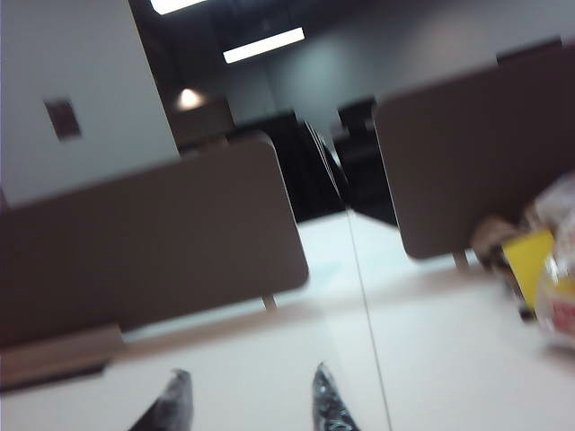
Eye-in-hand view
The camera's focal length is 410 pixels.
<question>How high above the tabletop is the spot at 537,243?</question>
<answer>~8.1 centimetres</answer>
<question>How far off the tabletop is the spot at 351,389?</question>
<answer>~0.0 centimetres</answer>
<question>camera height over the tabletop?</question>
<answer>~32.9 centimetres</answer>
